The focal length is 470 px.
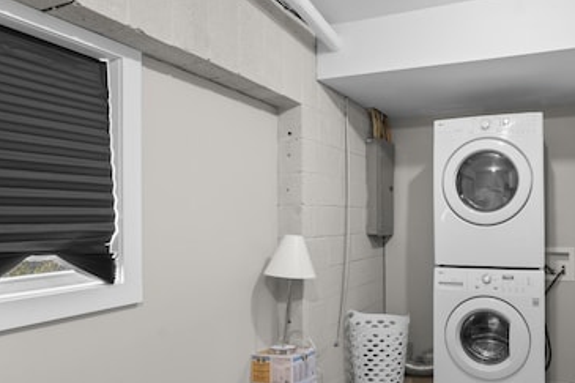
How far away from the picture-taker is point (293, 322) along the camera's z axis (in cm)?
279

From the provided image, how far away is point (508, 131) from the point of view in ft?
8.85

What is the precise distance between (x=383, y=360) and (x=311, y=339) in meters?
0.57

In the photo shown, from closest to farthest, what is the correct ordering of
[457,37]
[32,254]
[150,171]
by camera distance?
[32,254], [150,171], [457,37]

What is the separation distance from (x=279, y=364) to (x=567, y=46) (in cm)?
218

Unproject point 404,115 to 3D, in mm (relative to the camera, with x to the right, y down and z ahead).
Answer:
(980, -627, 3883)

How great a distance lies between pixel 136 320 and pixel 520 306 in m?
2.07

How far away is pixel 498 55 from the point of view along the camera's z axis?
240cm

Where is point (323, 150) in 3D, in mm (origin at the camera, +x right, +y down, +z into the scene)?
(243, -257, 3038)

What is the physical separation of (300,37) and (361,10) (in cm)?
39

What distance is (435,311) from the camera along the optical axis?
9.46 ft

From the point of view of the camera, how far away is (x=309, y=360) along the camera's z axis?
8.46 ft

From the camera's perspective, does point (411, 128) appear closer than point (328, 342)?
No

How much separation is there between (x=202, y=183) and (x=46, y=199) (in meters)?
0.73

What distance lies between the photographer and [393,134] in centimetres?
397

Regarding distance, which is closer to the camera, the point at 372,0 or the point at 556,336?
the point at 372,0

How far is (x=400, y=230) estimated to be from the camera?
3.88 m

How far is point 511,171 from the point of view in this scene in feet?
8.97

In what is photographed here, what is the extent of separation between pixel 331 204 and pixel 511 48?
1411mm

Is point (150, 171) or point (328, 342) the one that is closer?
point (150, 171)

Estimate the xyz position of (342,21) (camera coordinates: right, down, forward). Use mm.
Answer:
(342, -1007, 2863)

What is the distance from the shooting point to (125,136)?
6.51ft

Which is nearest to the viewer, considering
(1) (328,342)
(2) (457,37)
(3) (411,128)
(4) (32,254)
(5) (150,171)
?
(4) (32,254)
